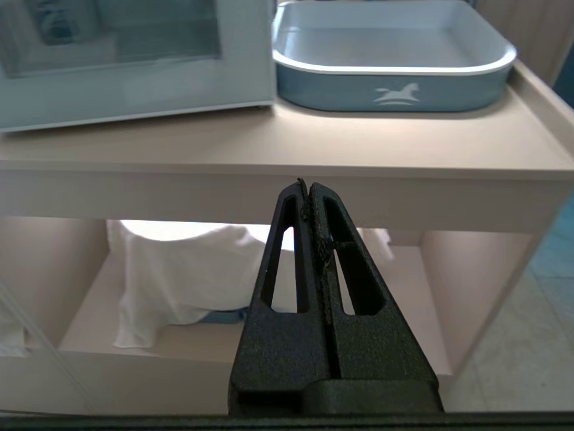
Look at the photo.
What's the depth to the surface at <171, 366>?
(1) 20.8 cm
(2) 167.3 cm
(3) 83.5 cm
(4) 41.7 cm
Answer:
(3) 83.5 cm
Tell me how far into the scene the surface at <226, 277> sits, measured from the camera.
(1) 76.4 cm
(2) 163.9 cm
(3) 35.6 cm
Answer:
(1) 76.4 cm
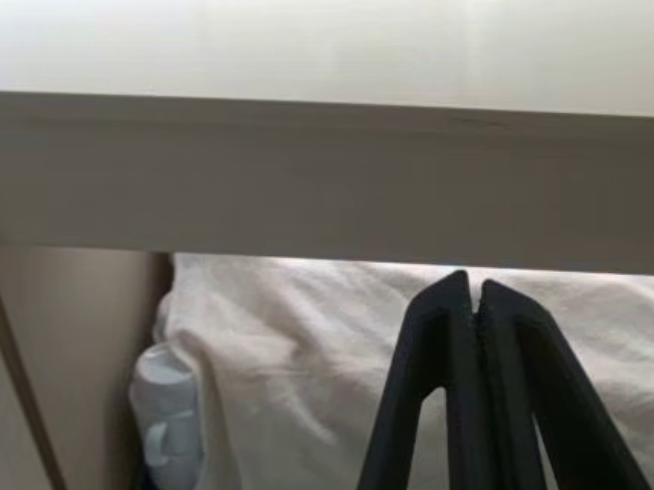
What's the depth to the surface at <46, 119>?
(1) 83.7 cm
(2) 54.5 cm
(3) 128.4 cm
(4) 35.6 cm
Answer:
(2) 54.5 cm
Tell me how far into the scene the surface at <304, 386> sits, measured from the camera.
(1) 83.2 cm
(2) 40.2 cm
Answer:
(1) 83.2 cm
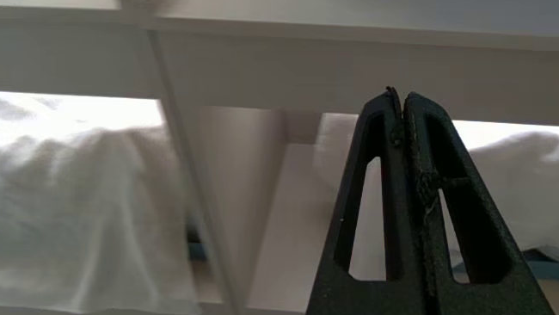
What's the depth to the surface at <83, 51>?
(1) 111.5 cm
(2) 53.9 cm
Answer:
(2) 53.9 cm
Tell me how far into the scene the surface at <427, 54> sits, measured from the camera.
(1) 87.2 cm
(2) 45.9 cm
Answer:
(2) 45.9 cm
